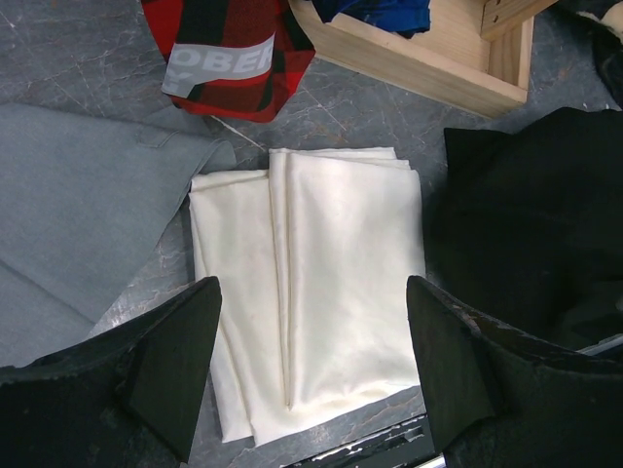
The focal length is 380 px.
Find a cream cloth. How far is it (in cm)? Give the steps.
Position in the image: (360, 361)
Edges: (300, 154), (325, 421)
Size in pixels = √((325 − 300)² + (421 − 154)²) = 268 px
Real size ≈ 24.3 cm
Depth = focal length × real size ÷ size in pixels = 380 × 24.3 ÷ 268 = 34.5 cm
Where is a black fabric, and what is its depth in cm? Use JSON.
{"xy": [524, 241], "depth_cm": 38.9}
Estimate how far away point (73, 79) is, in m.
0.31
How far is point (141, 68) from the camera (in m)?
0.33
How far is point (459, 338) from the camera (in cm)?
9.3
